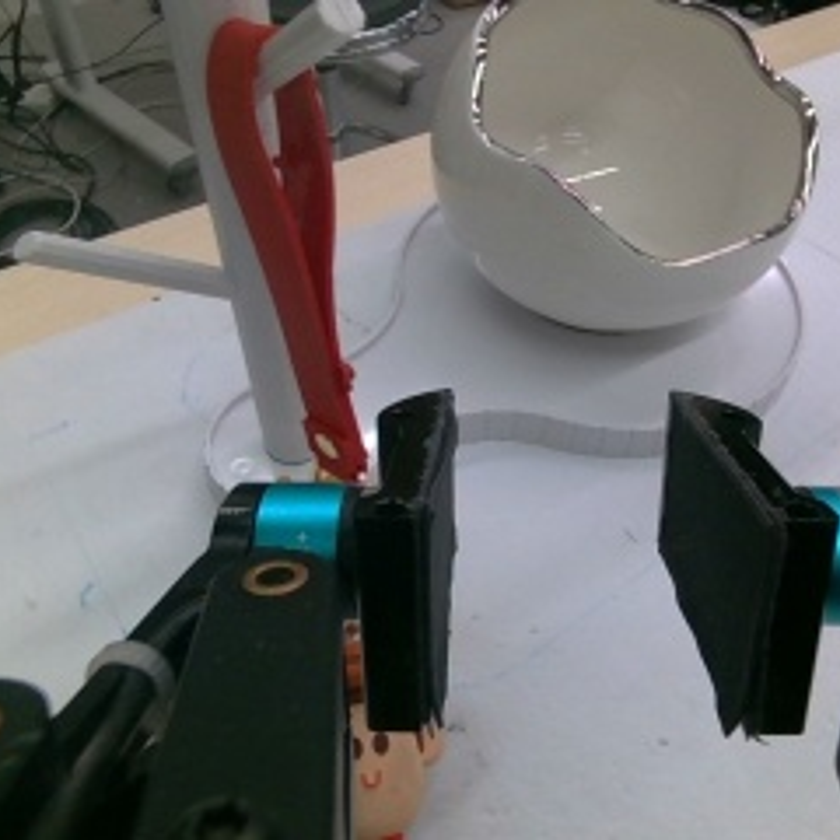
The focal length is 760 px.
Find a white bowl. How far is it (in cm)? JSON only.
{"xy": [624, 141], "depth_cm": 31.5}
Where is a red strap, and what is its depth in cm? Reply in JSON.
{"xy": [281, 201], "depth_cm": 15.0}
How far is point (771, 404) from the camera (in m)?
0.291
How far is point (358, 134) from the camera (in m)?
1.756
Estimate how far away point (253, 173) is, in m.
0.147
